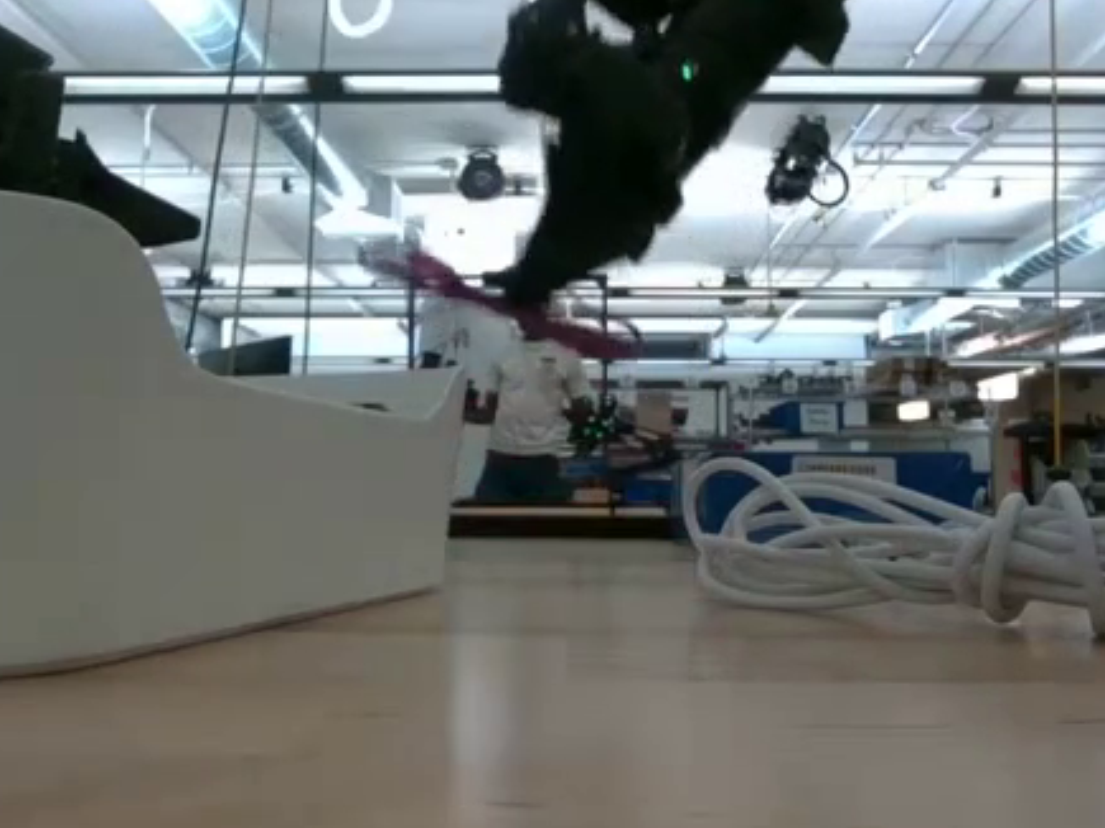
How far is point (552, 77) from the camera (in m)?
0.326
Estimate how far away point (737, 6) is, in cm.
39.0
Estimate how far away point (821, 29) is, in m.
0.405
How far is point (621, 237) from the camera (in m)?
0.392
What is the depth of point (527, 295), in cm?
40.5
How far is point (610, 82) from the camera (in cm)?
32.2
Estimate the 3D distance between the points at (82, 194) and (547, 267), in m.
0.268
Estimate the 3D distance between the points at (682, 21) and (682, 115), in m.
0.104
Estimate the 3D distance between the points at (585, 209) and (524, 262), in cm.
3.9
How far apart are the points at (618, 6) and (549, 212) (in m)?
0.121
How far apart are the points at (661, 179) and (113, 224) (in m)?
0.315
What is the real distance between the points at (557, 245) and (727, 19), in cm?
13.2
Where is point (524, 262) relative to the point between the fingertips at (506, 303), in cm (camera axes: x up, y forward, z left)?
1.9, -0.9, -0.9
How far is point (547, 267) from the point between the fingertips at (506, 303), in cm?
2.8
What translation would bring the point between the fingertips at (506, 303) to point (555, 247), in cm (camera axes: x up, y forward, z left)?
2.5, -1.3, -2.4
